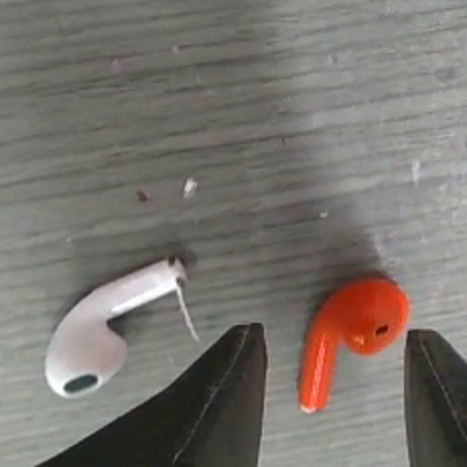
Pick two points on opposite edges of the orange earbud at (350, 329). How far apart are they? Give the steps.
Real size ~ 2.7 cm
Edges: (301, 376), (395, 287)
Apparent size = sqrt((395 - 301)**2 + (376 - 287)**2) = 129 px
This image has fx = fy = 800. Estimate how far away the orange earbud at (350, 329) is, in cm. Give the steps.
Distance = focal length * real size / apparent size = 800 * 2.7 / 129 = 16.7 cm
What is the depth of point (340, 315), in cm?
16.1
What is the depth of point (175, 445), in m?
0.090
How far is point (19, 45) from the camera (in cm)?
13.8
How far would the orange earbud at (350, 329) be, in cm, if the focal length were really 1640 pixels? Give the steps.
Distance = focal length * real size / apparent size = 1640 * 2.7 / 129 = 34.3 cm
